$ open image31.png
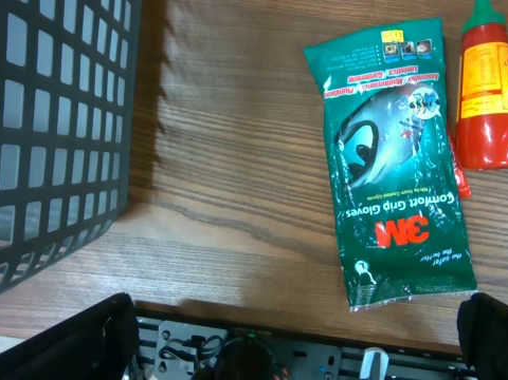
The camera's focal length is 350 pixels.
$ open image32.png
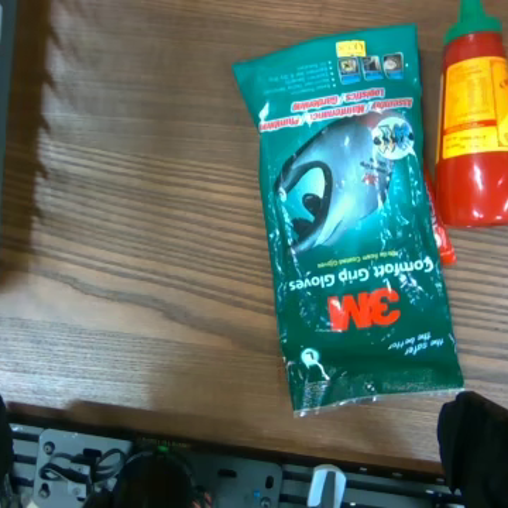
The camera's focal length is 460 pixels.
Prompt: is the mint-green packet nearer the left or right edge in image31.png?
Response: right

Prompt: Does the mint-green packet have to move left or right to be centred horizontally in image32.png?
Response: left

